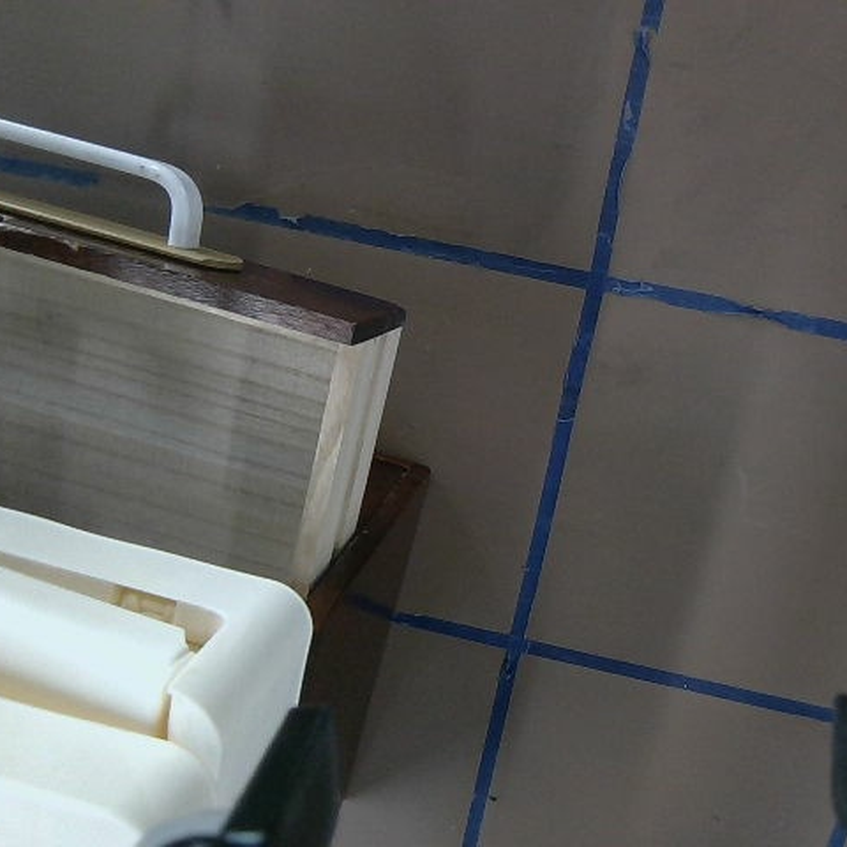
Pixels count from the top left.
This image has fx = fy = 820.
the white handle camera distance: 32.7 centimeters
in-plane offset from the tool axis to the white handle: left 14.5 centimeters, up 12.4 centimeters
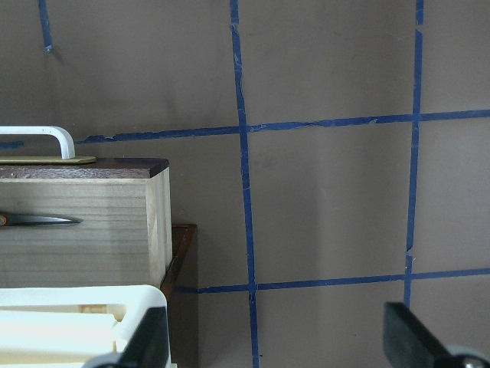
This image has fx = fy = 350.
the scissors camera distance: 37.9 centimeters
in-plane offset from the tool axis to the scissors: left 27.0 centimeters, up 0.1 centimeters
